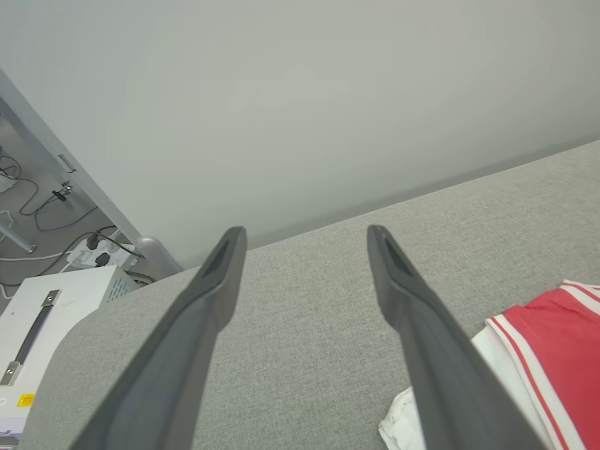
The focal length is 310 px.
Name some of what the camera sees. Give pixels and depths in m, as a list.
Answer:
- white box (39,337): 0.584 m

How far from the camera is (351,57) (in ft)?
1.41

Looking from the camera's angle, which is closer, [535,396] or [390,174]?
[535,396]

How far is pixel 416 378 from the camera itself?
2.67 inches

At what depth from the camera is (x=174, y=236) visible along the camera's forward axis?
2.047 feet

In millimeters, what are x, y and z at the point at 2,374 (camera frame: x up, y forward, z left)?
(-281, 540, 556)

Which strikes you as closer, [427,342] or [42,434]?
[427,342]

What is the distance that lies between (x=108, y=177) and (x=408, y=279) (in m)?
0.55

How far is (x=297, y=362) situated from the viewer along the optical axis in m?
0.27

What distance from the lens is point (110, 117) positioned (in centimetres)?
43.0

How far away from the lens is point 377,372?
0.26 metres

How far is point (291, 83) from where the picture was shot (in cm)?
44.0

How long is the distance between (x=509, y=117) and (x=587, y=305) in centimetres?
43.2

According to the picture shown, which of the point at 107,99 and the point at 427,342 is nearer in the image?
the point at 427,342

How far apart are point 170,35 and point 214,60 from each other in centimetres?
5.9

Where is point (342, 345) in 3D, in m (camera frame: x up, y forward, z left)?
(-0.107, 0.276, -0.038)

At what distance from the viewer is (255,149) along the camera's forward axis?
0.51 metres

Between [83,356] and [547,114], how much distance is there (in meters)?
0.83
